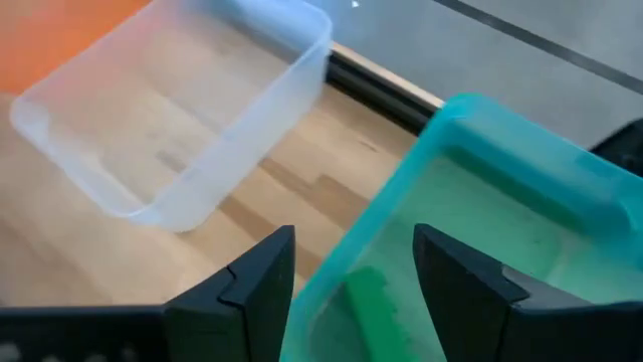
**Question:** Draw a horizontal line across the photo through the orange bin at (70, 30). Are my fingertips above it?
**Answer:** No.

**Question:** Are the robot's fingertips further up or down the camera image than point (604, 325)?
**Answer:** Up.

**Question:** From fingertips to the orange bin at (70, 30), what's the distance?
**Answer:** 0.322 m.

